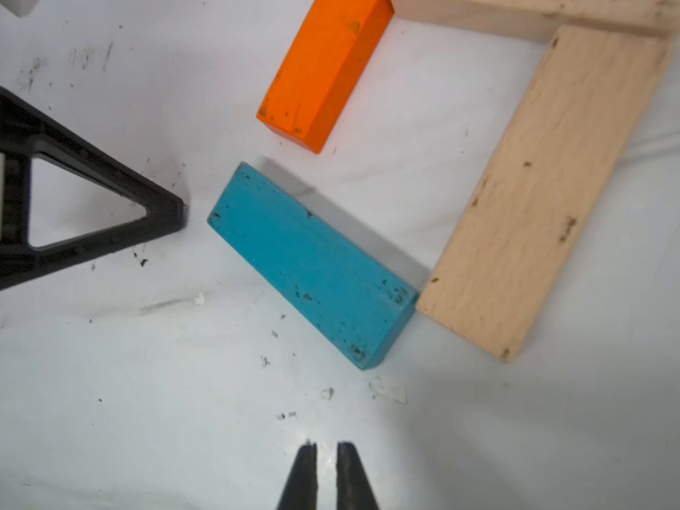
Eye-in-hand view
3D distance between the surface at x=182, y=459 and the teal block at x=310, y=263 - 4.0 in.
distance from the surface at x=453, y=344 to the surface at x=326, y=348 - 1.8 in.
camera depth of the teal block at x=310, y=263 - 5.1 in.
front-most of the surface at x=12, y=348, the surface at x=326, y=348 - The surface at x=326, y=348.
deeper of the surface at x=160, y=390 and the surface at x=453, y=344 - The surface at x=160, y=390.
